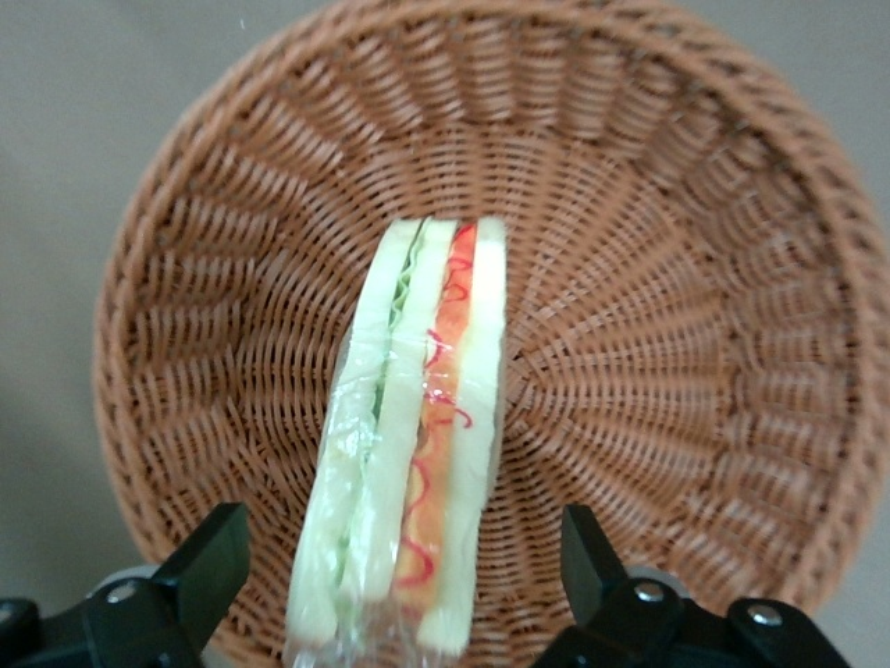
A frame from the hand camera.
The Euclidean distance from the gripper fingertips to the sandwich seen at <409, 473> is 21mm.
